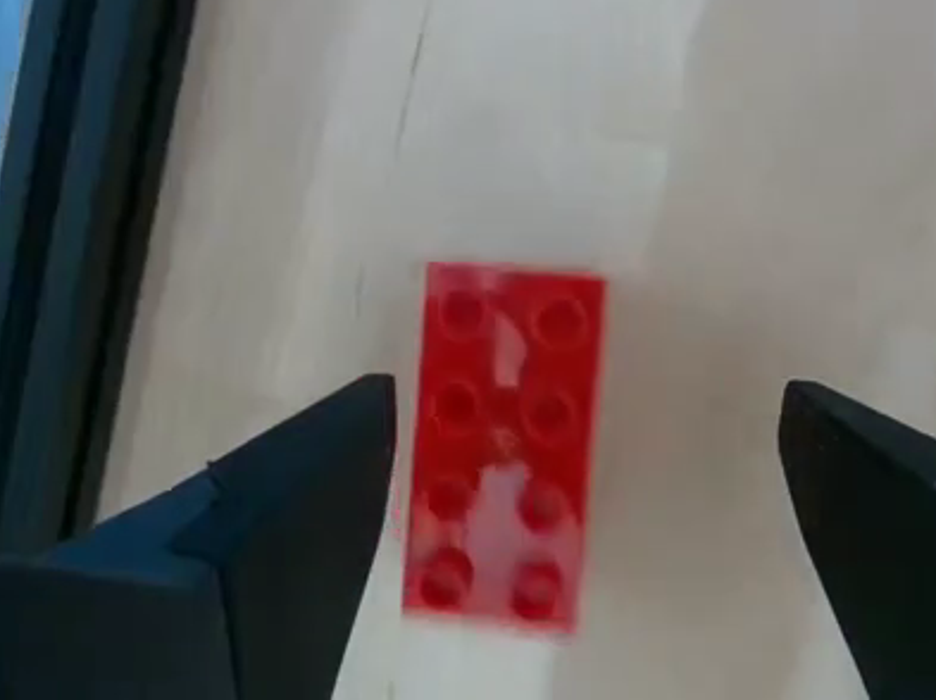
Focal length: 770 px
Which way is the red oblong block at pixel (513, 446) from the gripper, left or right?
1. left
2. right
1.

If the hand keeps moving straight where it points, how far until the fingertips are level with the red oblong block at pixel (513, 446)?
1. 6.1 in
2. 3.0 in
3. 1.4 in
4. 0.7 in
4.

